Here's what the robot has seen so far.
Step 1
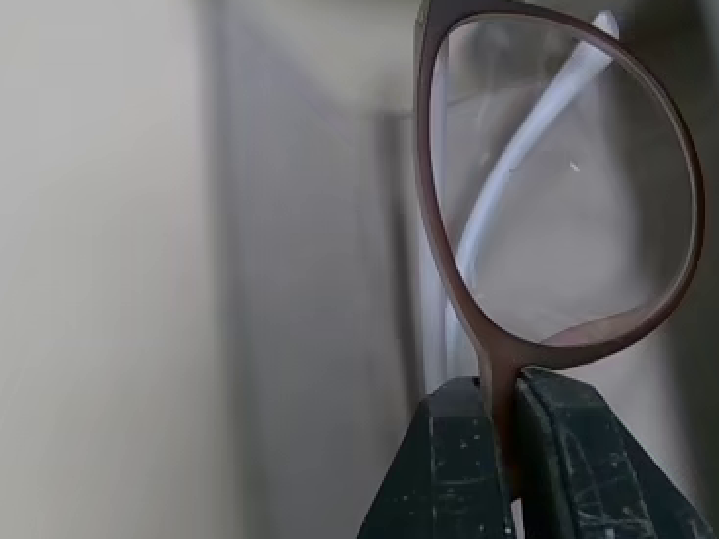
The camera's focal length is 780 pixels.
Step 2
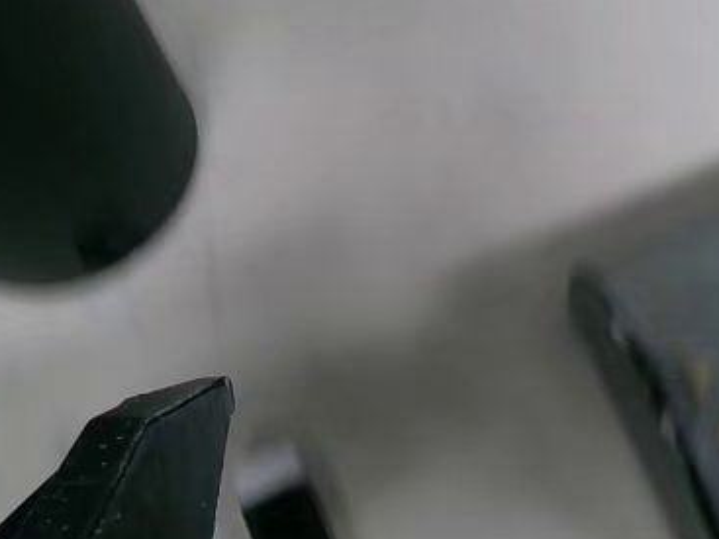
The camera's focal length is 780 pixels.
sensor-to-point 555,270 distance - 6.0 inches
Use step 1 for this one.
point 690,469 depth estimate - 4.7 inches
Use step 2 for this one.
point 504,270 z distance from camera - 6.1 inches
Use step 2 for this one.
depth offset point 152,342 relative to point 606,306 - 1.0 inches
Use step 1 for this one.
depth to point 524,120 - 5.1 inches
